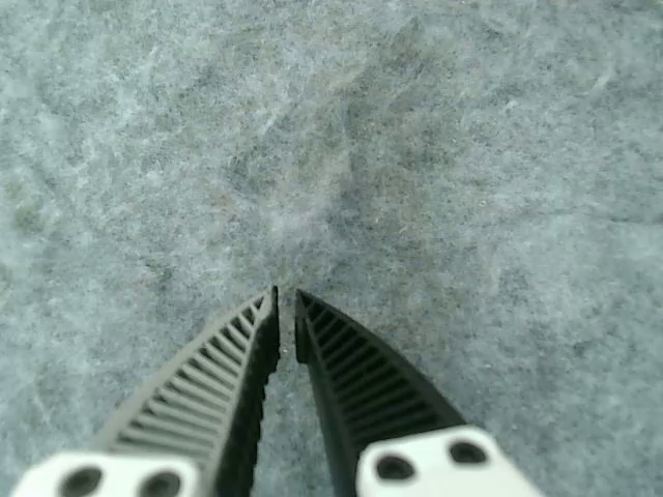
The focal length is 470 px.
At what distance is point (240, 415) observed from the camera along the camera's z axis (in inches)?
3.58

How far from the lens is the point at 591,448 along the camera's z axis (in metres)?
0.133

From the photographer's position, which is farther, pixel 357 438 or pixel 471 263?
pixel 471 263

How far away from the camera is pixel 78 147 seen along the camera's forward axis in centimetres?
15.0

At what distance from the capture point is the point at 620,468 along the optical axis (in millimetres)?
132

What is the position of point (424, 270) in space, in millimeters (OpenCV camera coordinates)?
(29, 6, 143)

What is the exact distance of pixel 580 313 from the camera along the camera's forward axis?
0.141m

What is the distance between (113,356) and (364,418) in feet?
0.281

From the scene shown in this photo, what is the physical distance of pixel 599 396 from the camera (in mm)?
136

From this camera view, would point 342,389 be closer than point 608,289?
Yes

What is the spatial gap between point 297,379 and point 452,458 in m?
0.067

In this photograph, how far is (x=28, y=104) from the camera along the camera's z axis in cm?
15.3

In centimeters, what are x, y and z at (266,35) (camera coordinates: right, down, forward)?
(-2.1, -7.3, 15.8)

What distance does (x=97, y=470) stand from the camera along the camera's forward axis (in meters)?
0.071

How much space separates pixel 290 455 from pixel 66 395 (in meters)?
0.067

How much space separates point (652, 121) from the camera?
0.503 feet

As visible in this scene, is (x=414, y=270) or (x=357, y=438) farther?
(x=414, y=270)

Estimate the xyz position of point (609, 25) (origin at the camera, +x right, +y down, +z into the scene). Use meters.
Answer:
(0.096, -0.078, 0.160)

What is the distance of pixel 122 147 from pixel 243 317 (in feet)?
0.245

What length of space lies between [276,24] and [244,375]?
0.120m

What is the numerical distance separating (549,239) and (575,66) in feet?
0.200
